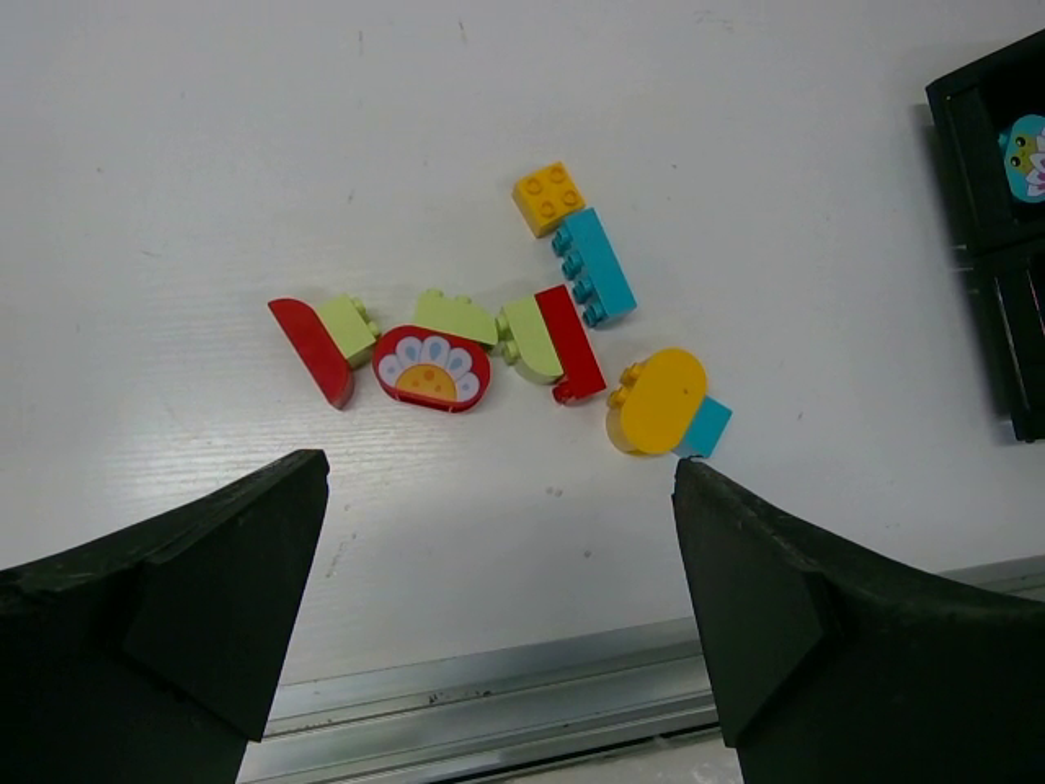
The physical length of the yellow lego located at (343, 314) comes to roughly 34 millimeters.
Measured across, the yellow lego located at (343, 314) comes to 20 millimeters.
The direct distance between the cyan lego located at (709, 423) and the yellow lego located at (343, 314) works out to 209 millimeters.
